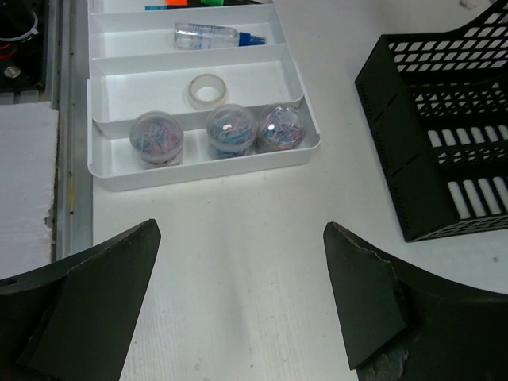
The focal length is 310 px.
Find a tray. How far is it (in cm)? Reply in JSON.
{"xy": [132, 82], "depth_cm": 42.5}
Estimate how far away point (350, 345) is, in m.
0.113
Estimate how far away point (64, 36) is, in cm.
46.7
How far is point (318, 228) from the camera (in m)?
0.381
